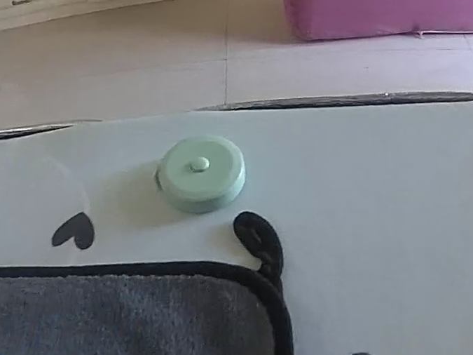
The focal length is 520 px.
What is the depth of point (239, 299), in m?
0.254
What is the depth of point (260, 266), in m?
0.275
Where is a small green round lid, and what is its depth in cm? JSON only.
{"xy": [200, 174], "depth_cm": 30.4}
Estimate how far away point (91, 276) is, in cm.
28.3
